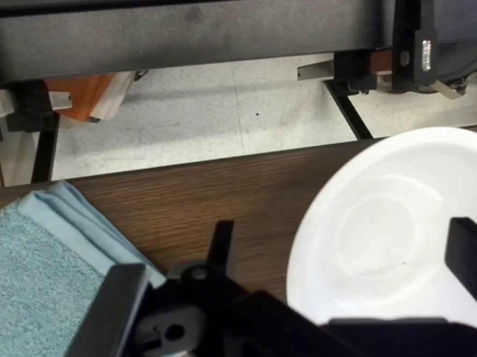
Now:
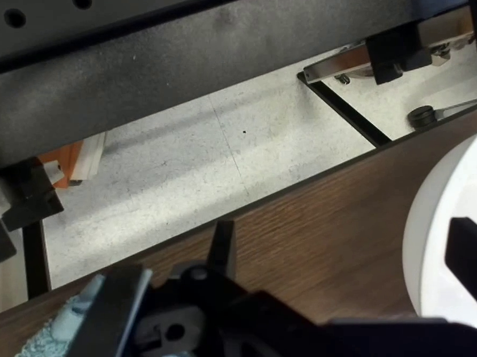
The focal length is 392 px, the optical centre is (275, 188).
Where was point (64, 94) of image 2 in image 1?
[64, 40]
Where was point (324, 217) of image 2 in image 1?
[254, 189]
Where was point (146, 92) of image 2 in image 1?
[124, 53]
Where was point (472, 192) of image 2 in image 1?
[385, 199]
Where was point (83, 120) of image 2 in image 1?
[73, 62]
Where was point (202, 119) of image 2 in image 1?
[221, 92]
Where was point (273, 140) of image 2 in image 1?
[282, 128]
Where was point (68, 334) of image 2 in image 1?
[27, 213]
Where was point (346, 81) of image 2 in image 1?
[365, 91]
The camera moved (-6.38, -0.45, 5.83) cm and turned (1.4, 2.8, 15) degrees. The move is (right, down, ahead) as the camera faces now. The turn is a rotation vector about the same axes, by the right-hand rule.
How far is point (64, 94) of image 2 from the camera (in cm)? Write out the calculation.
Match in image 1: (64, 40)
Lens distortion: small
With the camera's turn undone = (64, 40) rotated by (-1.4, -2.8, -15) degrees = (9, 110)
Shift in x = 9 - 64 = -55 px
Pixels from centre = 9 - 275 = -266 px
Depth = (focal length * move right - pixels from centre * move ahead) / shift = (392 * (-6.38) - (-266) * 5.83) / (-55) = (-2500.96 - (-1550.78)) / (-55) = -950.18 / (-55) = 17.3 cm
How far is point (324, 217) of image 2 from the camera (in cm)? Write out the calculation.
Match in image 1: (254, 189)
Lens distortion: small
With the camera's turn undone = (254, 189) rotated by (-1.4, -2.8, -15) degrees = (237, 206)
Shift in x = 237 - 324 = -87 px
Pixels from centre = 237 - 275 = -38 px
Depth = (focal length * move right - pixels from centre * move ahead) / shift = (392 * (-6.38) - (-38) * 5.83) / (-87) = (-2500.96 - (-221.54)) / (-87) = -2279.42 / (-87) = 26.2 cm
